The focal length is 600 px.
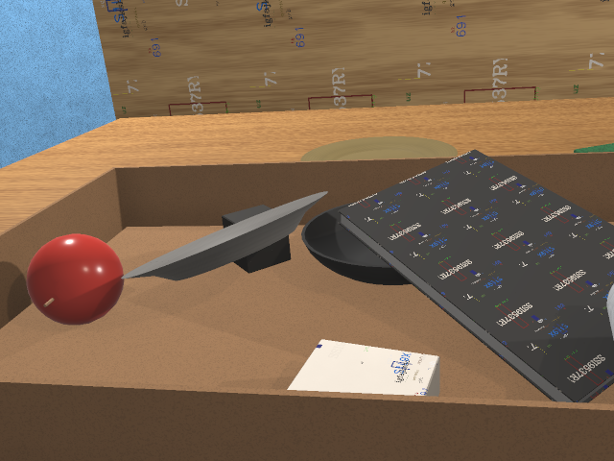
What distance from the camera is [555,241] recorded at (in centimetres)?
45.0

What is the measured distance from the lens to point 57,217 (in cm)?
58.3

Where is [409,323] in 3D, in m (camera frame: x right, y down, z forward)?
(0.078, 0.071, 0.460)

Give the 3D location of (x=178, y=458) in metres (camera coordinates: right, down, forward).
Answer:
(-0.063, 0.113, 0.299)

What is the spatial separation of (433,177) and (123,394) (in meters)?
0.332

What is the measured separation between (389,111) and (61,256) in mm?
908

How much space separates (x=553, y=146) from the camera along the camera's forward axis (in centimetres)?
90.3

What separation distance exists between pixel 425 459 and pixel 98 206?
49.2cm

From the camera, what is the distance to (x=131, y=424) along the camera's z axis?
0.297m

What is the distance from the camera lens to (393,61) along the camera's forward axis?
1272 millimetres

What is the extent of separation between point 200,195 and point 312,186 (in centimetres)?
12.9

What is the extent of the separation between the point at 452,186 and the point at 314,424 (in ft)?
0.965

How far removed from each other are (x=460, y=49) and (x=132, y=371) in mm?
1030

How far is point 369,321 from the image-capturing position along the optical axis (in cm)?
46.7

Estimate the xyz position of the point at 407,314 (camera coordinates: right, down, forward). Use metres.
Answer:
(0.079, 0.066, 0.472)

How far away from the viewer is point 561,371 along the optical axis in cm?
35.8

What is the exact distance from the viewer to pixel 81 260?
0.467 metres

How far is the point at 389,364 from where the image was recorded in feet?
1.195
